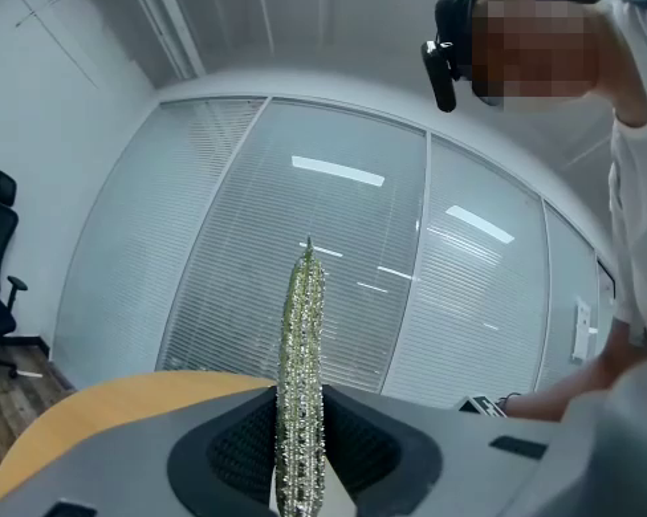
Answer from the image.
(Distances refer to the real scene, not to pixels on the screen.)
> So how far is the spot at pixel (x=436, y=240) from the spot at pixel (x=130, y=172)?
Just about 2.055 m.
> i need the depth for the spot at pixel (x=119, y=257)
Looks like 0.856 m.
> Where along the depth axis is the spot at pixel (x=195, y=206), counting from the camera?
The camera is 0.972 m from the spot at pixel (x=195, y=206).
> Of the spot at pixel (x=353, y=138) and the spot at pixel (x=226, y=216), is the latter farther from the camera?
No.
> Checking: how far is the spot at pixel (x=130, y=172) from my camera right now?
I'd estimate 1.034 m.
